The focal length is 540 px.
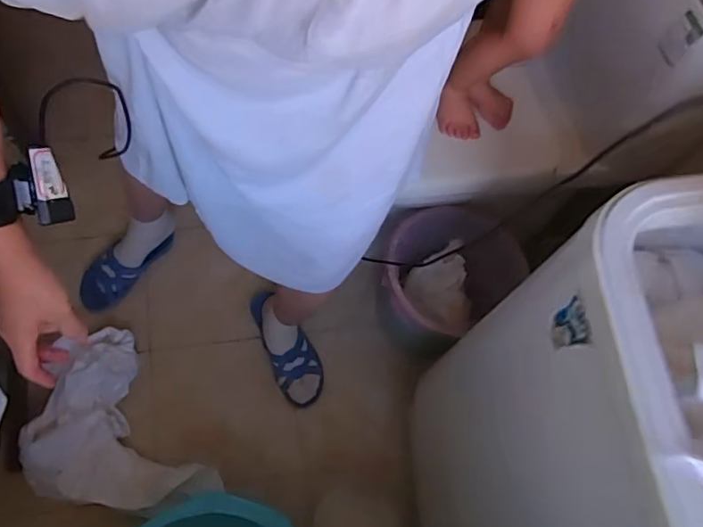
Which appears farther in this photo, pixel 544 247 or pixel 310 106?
pixel 544 247

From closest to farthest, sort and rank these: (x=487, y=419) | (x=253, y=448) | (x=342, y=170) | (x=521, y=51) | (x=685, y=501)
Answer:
(x=685, y=501), (x=342, y=170), (x=487, y=419), (x=521, y=51), (x=253, y=448)

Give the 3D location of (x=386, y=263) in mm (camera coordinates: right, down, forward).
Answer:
(61, 0, 1066)

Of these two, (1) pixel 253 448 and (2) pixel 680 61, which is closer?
(2) pixel 680 61

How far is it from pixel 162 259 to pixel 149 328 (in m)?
0.172

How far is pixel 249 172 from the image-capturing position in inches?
23.84

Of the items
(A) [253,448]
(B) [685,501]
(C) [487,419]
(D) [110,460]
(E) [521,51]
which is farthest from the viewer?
(A) [253,448]

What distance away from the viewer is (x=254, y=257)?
76.1cm

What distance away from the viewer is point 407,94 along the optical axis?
0.551m

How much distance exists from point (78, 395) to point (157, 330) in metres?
0.222

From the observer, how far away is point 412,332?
124.1 centimetres

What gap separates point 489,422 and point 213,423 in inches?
25.67

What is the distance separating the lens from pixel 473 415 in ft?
2.483

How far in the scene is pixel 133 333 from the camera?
1140 mm

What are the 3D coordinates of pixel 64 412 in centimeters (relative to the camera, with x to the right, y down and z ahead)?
(-57.3, 29.7, 100.7)

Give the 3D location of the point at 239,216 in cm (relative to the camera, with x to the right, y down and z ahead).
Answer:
(-14.7, -6.1, 68.3)

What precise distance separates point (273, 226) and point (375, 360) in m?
0.633

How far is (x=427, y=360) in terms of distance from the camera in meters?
1.210

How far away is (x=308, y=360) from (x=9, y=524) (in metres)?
0.734

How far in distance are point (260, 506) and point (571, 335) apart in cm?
65.0

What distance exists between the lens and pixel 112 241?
45.86 inches

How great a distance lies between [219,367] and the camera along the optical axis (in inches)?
47.39

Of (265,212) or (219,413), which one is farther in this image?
(219,413)
